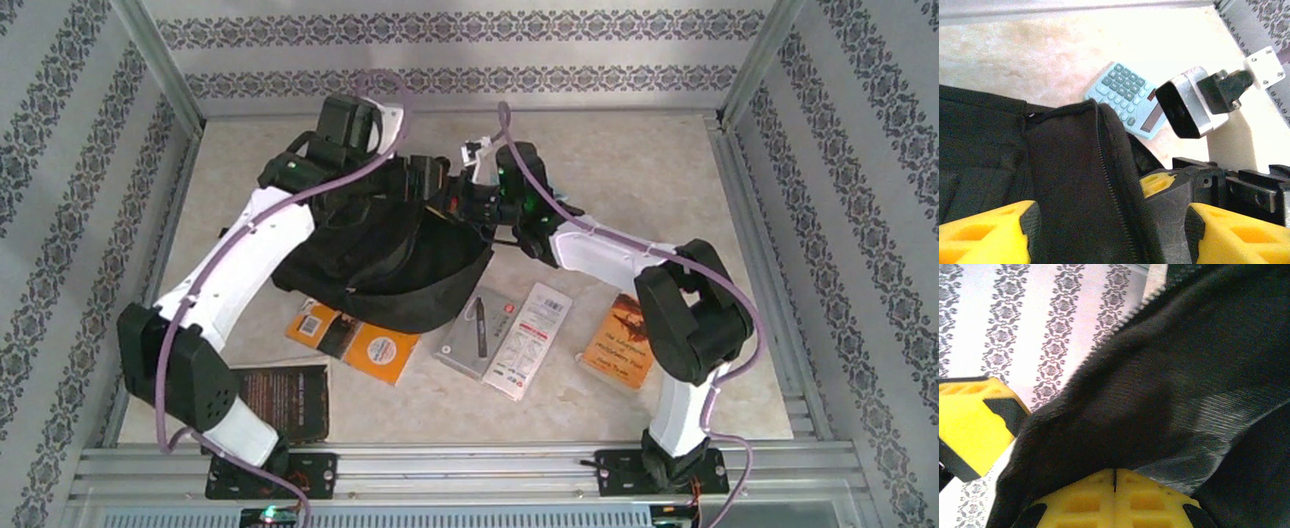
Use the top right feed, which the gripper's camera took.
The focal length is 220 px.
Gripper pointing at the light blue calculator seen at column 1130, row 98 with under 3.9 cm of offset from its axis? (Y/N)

N

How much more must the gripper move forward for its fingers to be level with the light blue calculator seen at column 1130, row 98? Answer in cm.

31.9

